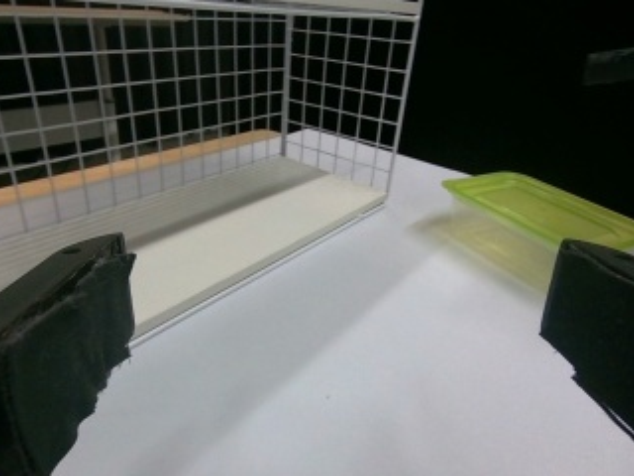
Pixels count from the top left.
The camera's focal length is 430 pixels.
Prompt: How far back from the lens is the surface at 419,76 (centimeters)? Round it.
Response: 78cm.

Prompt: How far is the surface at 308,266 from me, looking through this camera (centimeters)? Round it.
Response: Its depth is about 36cm.

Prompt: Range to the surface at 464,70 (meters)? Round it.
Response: Roughly 0.74m from the viewpoint.

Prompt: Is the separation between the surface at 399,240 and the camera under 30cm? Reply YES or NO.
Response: NO

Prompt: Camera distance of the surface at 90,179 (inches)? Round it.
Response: Approximately 18in.

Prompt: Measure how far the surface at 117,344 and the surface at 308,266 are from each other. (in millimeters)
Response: Around 278mm.

